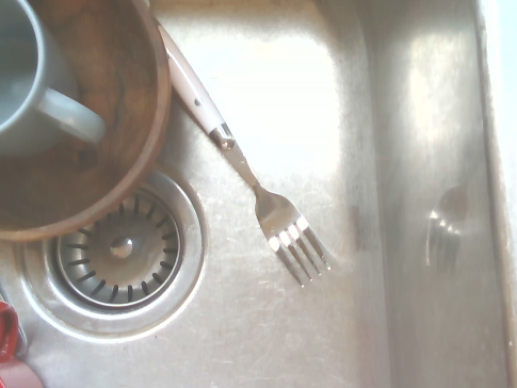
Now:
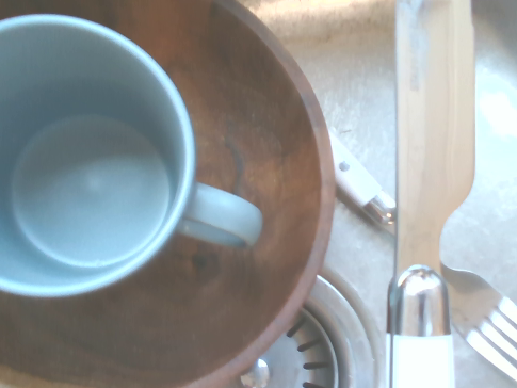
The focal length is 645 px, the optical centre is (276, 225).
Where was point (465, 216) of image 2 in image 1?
[284, 153]
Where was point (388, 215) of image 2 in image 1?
[225, 144]
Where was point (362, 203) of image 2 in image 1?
[209, 130]
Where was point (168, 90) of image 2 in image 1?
[32, 23]
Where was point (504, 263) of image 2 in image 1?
[305, 192]
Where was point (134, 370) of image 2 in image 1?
[19, 219]
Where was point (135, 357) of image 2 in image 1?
[24, 212]
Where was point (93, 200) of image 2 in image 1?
[11, 98]
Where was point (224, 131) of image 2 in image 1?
[116, 63]
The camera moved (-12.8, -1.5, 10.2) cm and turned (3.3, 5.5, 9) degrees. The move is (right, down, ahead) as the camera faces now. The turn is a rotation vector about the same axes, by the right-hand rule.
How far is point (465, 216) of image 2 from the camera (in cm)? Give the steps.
Match in image 1: (284, 153)
Lens distortion: small
Without the rotation = (284, 153) rotated by (-3.3, -5.5, -9) degrees = (214, 195)
Disparity in x = 214 - 465 = -251 px
Pixels from centre = 214 - 276 = -62 px
Depth = (focal length * move right - pixels from centre * move ahead) / disparity = (645 * (-12.8) - (-62) * 10.2) / (-251) = (-8256 - (-632.4)) / (-251) = -7623.6 / (-251) = 30.4 cm
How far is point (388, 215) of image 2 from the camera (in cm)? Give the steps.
Match in image 1: (225, 144)
Lens distortion: small
Without the rotation = (225, 144) rotated by (-3.3, -5.5, -9) degrees = (153, 194)
Disparity in x = 153 - 388 = -235 px
Pixels from centre = 153 - 276 = -123 px
Depth = (focal length * move right - pixels from centre * move ahead) / disparity = (645 * (-12.8) - (-123) * 10.2) / (-235) = (-8256 - (-1254.6)) / (-235) = -7001.4 / (-235) = 29.8 cm
